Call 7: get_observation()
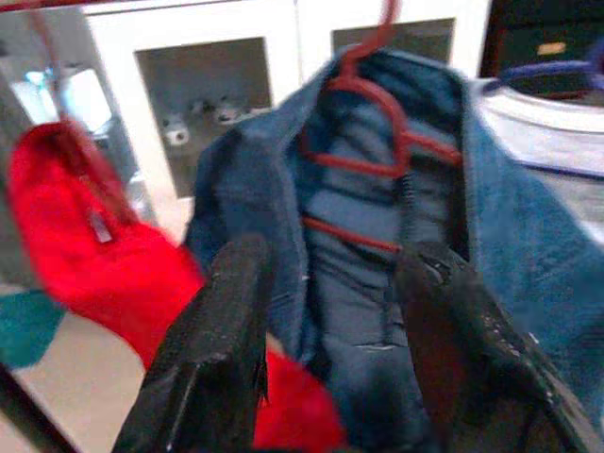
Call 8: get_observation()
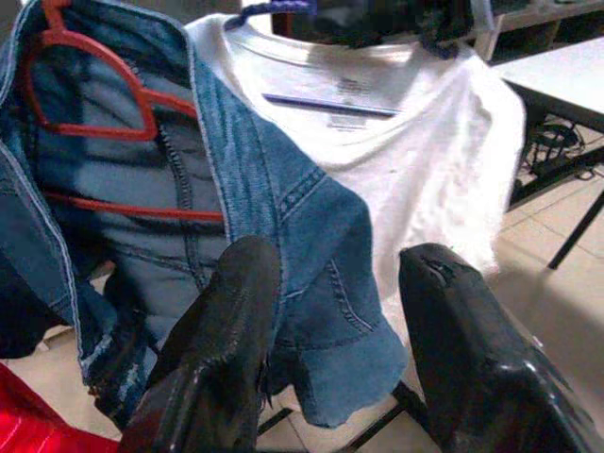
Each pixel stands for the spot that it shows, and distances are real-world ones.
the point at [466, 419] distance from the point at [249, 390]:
4 cm
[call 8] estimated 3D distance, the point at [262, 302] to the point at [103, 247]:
27 cm
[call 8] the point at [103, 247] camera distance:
30 cm
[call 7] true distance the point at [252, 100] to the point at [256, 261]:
83 cm
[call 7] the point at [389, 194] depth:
29 cm
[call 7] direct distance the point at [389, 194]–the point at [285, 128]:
9 cm
